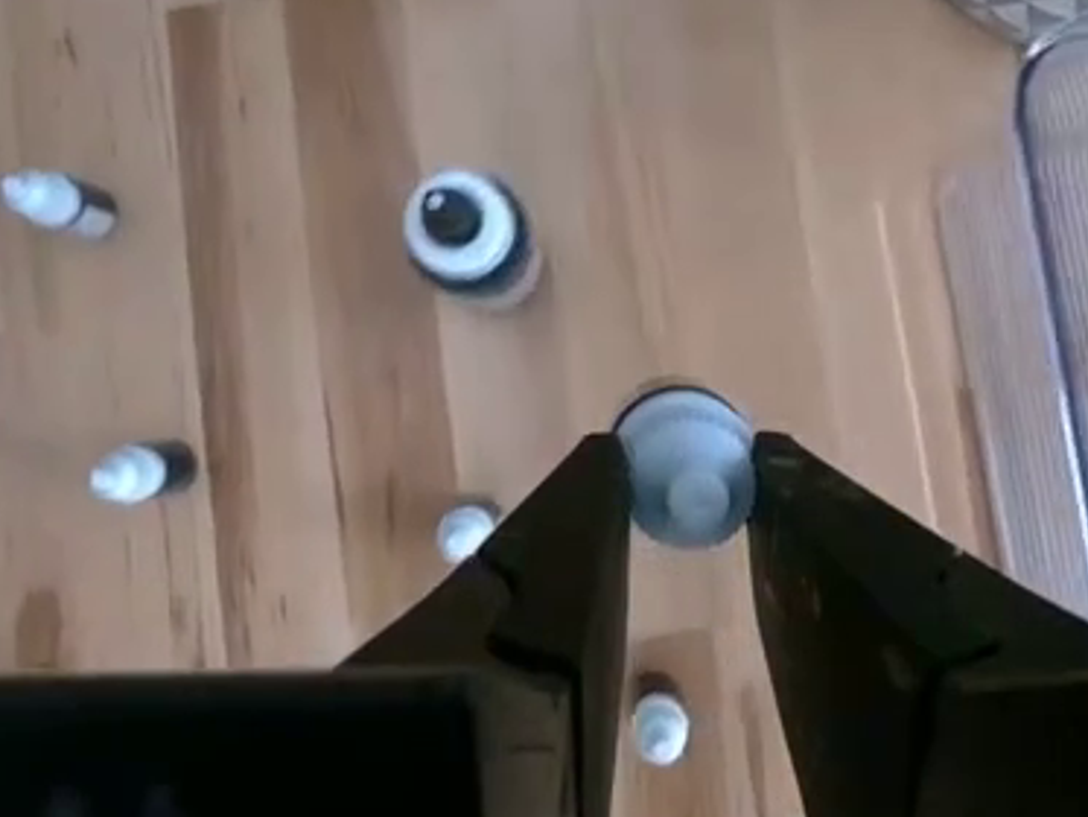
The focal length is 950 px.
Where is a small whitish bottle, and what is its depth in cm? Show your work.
Location: (681, 462)
Opposite edges: (684, 386), (684, 547)
Size in pixels = 547 − 386 = 161 px
True size ≈ 1.8 cm
Depth = focal length × true size ÷ size in pixels = 950 × 1.8 ÷ 161 = 10.6 cm
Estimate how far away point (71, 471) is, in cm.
33.7
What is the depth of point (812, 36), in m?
0.348
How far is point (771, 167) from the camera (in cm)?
34.3
